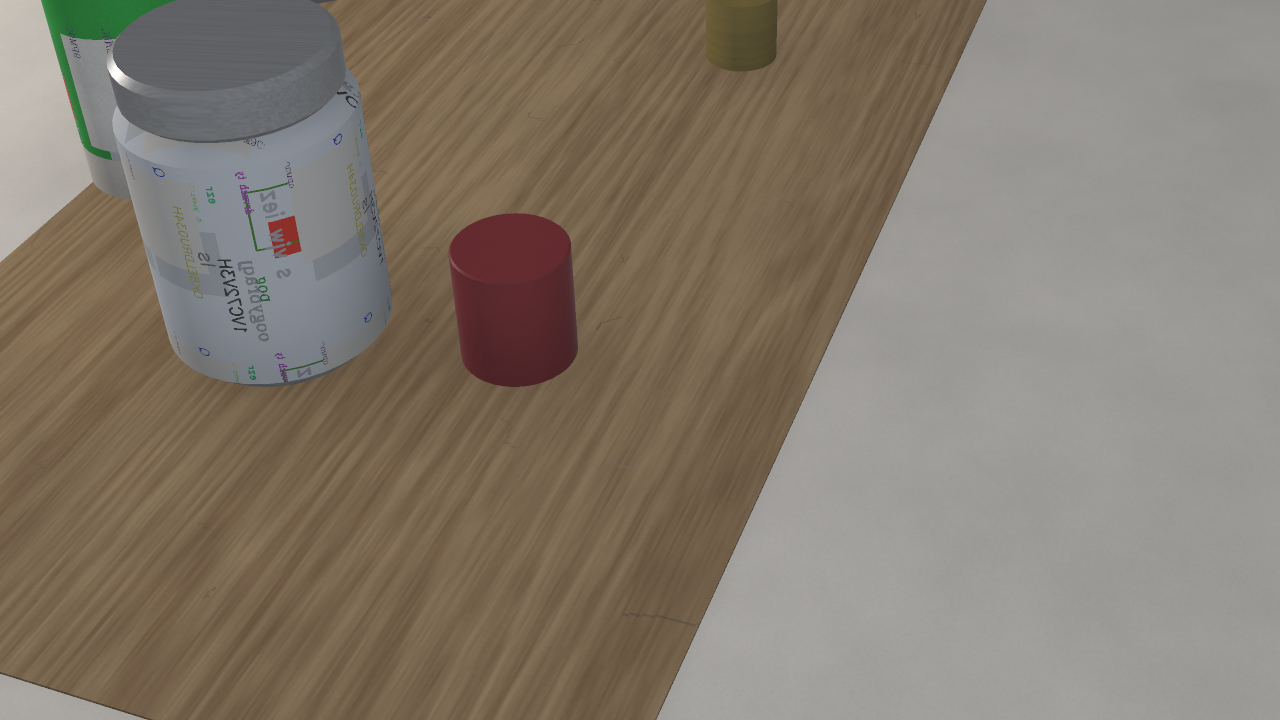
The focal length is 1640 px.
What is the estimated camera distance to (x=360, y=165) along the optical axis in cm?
44.5

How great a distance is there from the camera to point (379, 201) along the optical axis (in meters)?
0.54

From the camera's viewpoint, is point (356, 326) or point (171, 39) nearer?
point (171, 39)

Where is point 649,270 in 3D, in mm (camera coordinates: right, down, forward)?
(3, -28, 507)

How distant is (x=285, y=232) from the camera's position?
432 mm

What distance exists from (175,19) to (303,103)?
0.05 metres

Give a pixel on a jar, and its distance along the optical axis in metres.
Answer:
[251, 186], 0.420 metres

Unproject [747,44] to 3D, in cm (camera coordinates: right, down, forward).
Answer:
(3.9, -11.5, 59.6)

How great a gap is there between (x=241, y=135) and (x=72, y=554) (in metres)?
0.12

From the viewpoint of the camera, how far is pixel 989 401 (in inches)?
17.90

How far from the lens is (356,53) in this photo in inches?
24.51

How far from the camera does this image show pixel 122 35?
0.43 meters

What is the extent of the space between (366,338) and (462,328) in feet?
0.10

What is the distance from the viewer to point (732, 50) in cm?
59.8

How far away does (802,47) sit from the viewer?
0.61 metres

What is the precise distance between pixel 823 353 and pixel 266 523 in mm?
163

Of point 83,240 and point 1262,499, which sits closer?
point 1262,499

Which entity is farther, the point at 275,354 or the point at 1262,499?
the point at 275,354
